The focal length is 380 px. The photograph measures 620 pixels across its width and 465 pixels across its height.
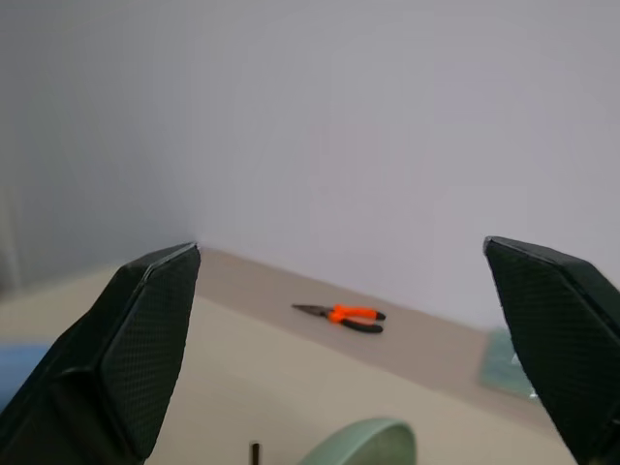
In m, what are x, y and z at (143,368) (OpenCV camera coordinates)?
(-0.029, 0.024, 0.068)

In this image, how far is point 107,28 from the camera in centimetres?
85.8

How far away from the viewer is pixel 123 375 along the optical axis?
0.203 feet

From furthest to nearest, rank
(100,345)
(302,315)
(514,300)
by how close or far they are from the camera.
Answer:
(302,315) > (514,300) > (100,345)

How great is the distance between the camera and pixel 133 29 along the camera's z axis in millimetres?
829

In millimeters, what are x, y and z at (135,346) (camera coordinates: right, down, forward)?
(-29, 20, 65)

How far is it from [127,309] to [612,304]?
0.082m

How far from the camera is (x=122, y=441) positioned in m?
0.063

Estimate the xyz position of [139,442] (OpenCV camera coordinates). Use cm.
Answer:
(-2.9, 3.7, 6.6)

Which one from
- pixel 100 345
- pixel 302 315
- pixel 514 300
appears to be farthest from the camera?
pixel 302 315

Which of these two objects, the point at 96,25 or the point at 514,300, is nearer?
the point at 514,300

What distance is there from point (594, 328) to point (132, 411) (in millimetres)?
78

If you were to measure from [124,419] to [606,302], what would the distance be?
0.083m

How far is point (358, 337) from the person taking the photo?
0.592 m

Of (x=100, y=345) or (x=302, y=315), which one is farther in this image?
(x=302, y=315)

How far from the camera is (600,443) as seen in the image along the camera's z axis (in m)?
0.063

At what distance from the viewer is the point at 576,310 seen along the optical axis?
6.6 centimetres

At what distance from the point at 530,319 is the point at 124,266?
84 mm

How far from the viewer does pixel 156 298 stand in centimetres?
7.3

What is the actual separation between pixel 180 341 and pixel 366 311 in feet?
1.905

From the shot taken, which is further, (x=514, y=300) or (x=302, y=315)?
(x=302, y=315)

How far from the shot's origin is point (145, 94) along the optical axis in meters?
0.867
